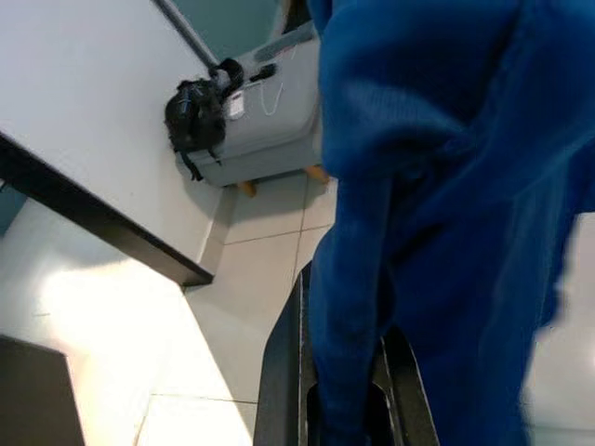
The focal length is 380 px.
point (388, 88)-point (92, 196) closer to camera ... point (388, 88)
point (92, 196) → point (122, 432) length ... 26 inches
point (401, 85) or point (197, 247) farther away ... point (197, 247)
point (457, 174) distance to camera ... 3 inches
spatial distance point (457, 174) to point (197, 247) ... 46 inches
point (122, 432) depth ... 41 inches
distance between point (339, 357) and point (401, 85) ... 2 inches
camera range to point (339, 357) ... 3 inches
